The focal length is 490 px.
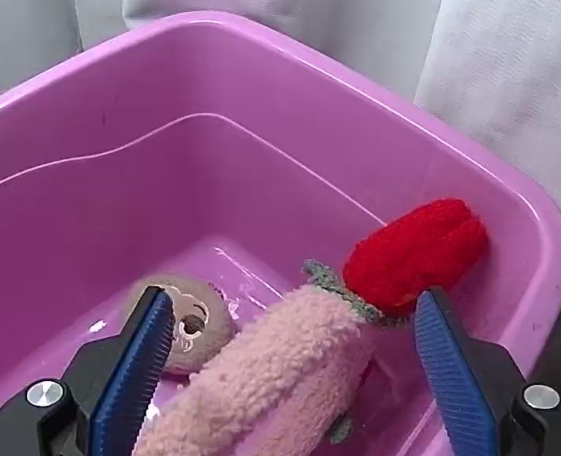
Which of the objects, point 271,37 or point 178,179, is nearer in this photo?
point 271,37

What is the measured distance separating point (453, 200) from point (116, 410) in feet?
0.586

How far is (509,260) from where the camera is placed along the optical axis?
7.71 inches

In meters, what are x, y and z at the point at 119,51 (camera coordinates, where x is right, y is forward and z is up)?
(-0.090, 0.249, 0.097)

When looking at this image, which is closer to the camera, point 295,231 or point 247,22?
point 247,22

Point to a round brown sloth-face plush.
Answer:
[205,320]

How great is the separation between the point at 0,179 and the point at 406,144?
21.4cm

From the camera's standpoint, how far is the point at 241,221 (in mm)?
355

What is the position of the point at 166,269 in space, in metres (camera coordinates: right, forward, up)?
(-0.090, 0.379, -0.033)

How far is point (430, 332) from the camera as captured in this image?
4.29 inches

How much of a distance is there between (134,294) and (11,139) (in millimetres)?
168

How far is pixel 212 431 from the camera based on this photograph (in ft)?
0.505

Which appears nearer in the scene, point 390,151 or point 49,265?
point 390,151

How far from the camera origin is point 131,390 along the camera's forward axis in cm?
8.9

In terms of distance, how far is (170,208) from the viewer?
1.149ft

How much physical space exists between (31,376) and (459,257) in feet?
0.985

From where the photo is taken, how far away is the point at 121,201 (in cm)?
31.4

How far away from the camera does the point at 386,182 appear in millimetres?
246
